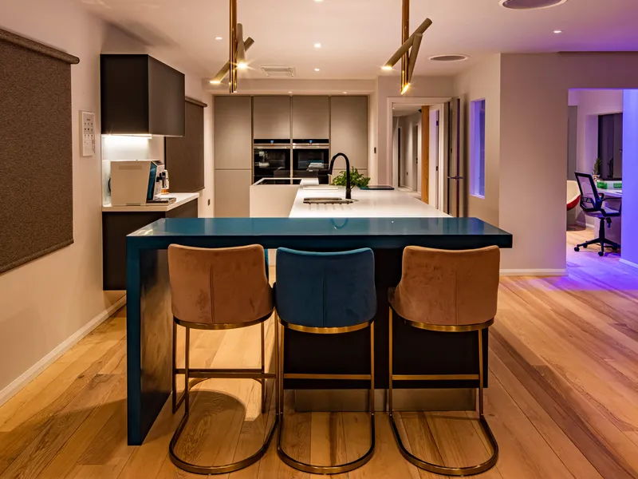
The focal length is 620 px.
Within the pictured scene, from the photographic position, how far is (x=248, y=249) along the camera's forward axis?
264cm

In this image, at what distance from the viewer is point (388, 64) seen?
305cm

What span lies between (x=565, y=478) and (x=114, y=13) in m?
4.27

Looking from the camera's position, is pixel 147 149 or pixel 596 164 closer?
pixel 147 149

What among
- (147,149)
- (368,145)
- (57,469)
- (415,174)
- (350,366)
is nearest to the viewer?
(57,469)

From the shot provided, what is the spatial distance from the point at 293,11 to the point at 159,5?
0.97 m

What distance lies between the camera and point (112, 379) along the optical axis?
360 cm

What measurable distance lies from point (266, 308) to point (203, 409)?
2.49 ft

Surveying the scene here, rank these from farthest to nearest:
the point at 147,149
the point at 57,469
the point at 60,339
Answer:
the point at 147,149 > the point at 60,339 > the point at 57,469

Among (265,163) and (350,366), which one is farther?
(265,163)

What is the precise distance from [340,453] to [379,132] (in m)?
6.10

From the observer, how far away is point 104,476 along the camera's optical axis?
2504 mm

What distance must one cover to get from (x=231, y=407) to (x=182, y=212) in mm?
2972

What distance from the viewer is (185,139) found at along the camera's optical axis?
7.48 m

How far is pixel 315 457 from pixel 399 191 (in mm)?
4167

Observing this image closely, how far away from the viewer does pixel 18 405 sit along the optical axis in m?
3.24

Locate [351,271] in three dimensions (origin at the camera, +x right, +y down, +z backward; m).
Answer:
(0.13, 0.13, -2.61)

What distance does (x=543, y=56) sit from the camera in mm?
6398

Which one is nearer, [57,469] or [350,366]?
[57,469]

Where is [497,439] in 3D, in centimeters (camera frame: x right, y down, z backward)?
(81, 90, -282)

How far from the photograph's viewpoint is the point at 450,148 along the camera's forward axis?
8094mm

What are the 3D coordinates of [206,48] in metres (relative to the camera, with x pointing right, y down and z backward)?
(-1.13, -1.91, -6.25)

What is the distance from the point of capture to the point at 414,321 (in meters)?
2.70
